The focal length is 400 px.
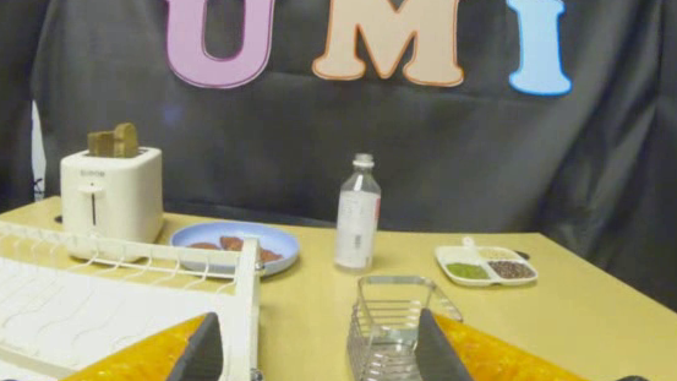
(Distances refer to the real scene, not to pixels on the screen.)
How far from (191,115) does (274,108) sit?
0.194 metres

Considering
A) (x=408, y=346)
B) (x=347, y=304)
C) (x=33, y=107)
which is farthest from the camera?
(x=33, y=107)

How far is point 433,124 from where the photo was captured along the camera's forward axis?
0.904 metres

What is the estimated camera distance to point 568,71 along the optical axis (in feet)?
2.860

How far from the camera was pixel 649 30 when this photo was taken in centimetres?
83.0

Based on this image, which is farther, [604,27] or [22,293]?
[604,27]

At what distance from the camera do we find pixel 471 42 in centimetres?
85.3

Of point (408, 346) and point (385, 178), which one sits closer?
point (408, 346)

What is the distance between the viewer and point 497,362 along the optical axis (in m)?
0.104

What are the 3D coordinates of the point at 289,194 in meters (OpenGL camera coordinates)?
(-0.115, -0.011, -0.937)

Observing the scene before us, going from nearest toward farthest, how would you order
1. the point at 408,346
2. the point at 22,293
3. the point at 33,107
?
the point at 408,346
the point at 22,293
the point at 33,107

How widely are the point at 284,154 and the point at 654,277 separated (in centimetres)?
109.3

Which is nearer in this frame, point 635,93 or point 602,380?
point 602,380

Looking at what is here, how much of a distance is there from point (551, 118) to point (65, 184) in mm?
1022

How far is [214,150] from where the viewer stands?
88.9 centimetres

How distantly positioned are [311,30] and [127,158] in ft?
1.698

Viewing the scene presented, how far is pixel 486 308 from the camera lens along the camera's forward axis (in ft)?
1.659

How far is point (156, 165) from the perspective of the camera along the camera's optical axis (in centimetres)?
61.5

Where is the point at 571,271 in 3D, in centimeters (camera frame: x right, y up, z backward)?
(43.1, -17.9, -64.3)

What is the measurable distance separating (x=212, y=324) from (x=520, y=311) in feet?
1.586

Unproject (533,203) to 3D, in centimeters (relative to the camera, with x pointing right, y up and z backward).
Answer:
(47.6, -4.4, -90.2)

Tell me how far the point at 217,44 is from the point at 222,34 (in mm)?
28

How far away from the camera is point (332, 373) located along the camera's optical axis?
0.343m
